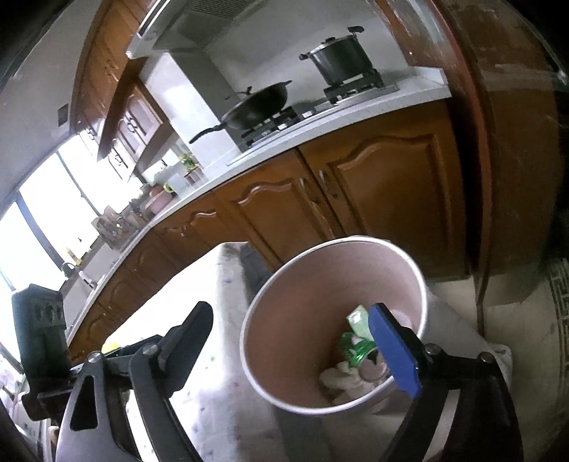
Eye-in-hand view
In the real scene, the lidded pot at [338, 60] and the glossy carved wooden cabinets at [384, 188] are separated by 18.9 in, point to point.
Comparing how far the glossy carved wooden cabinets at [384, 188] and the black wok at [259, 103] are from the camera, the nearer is the glossy carved wooden cabinets.
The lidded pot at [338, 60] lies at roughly 21.2 in from the camera.
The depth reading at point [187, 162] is 58.1 in.
